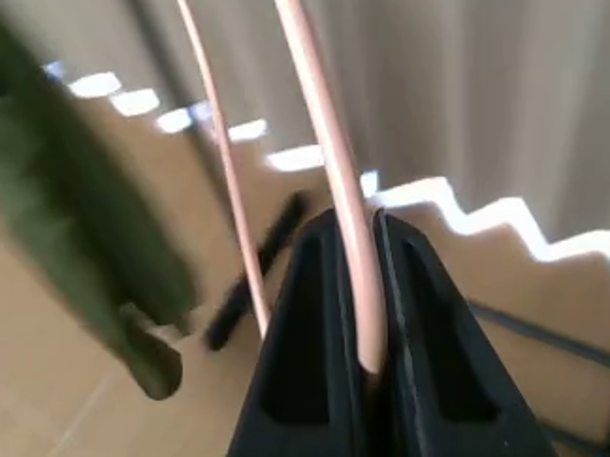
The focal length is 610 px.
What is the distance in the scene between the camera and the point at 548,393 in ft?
3.25

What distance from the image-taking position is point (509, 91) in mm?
926

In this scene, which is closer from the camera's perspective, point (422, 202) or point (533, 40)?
point (533, 40)

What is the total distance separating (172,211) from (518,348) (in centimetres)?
76.0

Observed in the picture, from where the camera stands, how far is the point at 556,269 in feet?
3.56

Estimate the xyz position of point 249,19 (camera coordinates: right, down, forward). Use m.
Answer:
(-0.091, -0.340, 1.019)

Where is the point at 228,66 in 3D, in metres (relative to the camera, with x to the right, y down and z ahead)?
(-0.144, -0.304, 1.174)

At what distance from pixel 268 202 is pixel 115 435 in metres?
0.55

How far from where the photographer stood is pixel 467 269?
1130mm

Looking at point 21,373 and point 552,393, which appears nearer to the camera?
point 552,393

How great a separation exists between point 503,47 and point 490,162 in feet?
0.86

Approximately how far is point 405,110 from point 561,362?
19.66 inches

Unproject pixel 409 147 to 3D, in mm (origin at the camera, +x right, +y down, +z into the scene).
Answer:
(192, -149, 1138)

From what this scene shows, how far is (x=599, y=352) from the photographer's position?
100.7 cm

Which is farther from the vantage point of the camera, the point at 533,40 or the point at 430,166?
the point at 430,166

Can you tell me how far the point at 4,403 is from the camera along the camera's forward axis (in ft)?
4.07

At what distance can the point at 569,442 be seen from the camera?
0.95 metres

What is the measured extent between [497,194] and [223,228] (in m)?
0.56

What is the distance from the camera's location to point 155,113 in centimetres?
143.6

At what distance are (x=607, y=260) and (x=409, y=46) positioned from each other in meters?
0.52

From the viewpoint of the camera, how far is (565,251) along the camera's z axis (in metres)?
1.10
